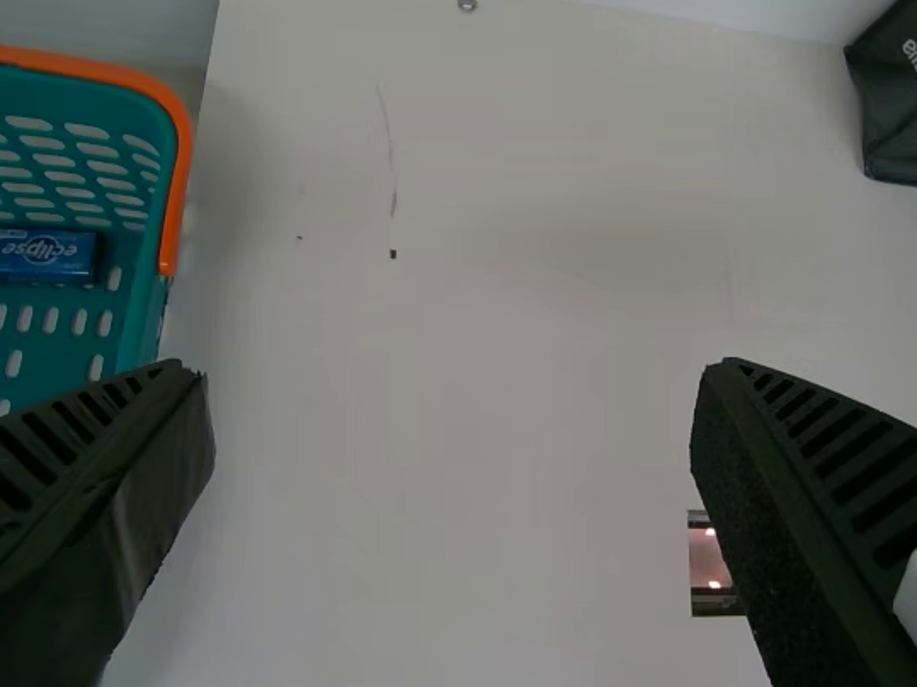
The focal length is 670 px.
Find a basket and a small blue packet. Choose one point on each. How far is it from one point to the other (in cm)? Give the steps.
Basket: at (145, 109), depth ≈ 37.0 cm
Small blue packet: at (34, 257), depth ≈ 49.2 cm
Offset in the image plane ≈ 16.5 cm
Depth offset = 49.2 − 37.0 = 12.2 cm
Distance = √(offset in the image plane² + depth offset²) = √(16.5² + 12.2²) = 20.5 cm
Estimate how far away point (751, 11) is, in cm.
51.5
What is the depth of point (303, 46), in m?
0.451
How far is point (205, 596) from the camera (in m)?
0.341
